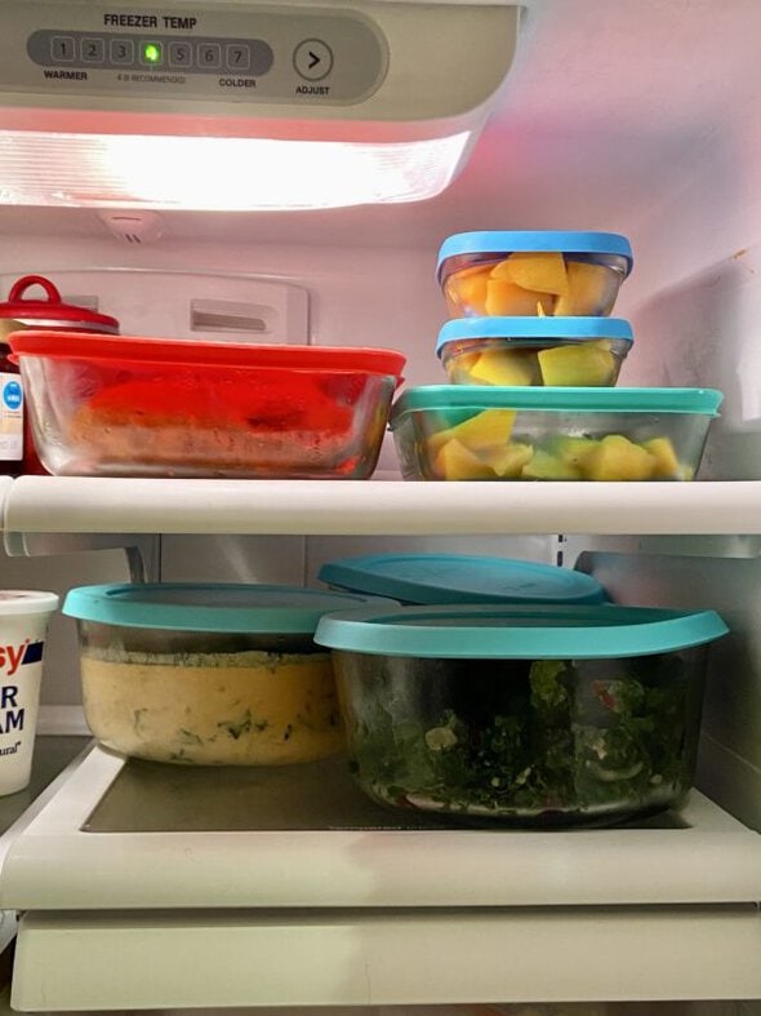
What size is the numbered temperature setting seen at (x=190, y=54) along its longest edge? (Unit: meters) 0.197 m.
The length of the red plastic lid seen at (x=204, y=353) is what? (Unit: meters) 0.209 m.
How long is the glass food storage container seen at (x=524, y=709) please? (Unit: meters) 0.187 m.
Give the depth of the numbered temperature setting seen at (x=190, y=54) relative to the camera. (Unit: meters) 0.740 m.
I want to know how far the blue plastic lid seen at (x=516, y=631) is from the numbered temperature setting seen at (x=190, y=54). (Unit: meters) 0.341 m.
